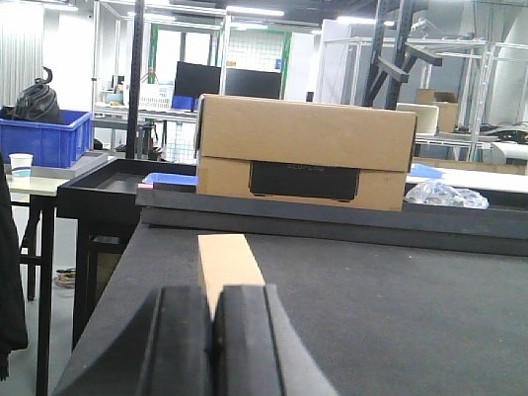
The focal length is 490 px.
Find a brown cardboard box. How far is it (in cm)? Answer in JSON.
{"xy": [304, 152], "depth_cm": 108.3}
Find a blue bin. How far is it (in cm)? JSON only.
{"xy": [55, 145], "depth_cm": 173.1}
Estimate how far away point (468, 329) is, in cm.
71.5
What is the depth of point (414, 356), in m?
0.628
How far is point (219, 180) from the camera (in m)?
1.095
